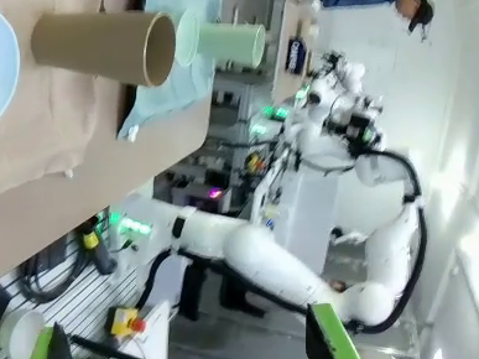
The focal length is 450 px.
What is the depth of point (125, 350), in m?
1.142
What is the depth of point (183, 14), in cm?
78.9
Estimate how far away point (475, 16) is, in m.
4.017
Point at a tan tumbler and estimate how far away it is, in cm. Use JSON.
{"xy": [128, 47], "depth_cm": 44.8}
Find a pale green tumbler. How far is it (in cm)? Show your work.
Pixel: (238, 43)
Edges: (231, 61), (232, 25)
Span in pixels = sqrt((232 - 231)**2 + (61 - 25)**2) = 36 px
Actual span ~ 7.6 cm
Depth = focal length * actual span / span in pixels = 450 * 7.6 / 36 = 95.0 cm
